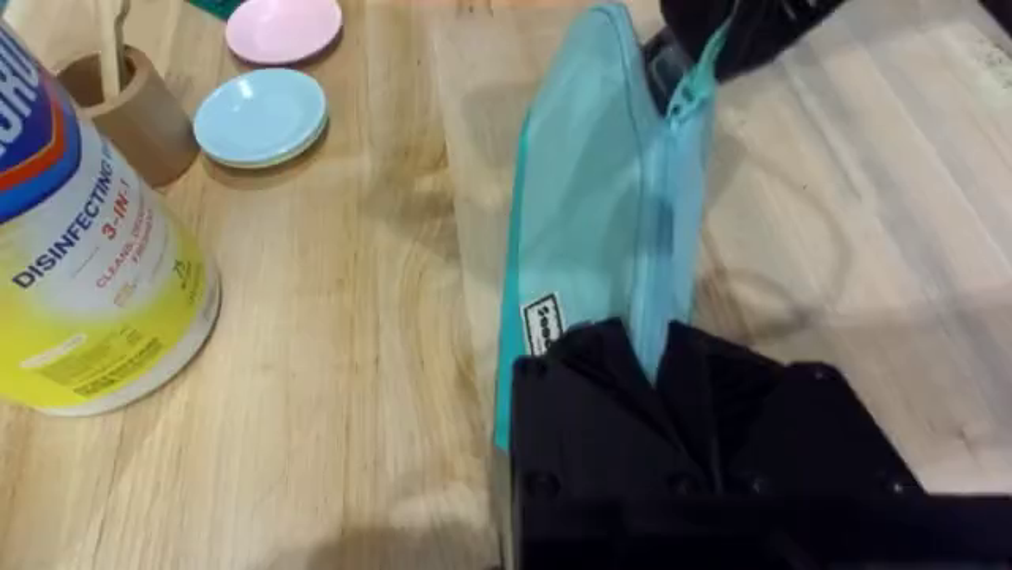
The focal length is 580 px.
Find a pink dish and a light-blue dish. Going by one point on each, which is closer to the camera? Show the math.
Pink dish: at (286, 27), depth ≈ 40.1 cm
Light-blue dish: at (261, 114), depth ≈ 35.4 cm
Comparison: 35.4 < 40.1
Closer: light-blue dish
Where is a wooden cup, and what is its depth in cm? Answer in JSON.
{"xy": [135, 111], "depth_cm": 30.4}
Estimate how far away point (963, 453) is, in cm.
25.2
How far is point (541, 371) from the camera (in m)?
0.158
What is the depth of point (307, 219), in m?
0.327
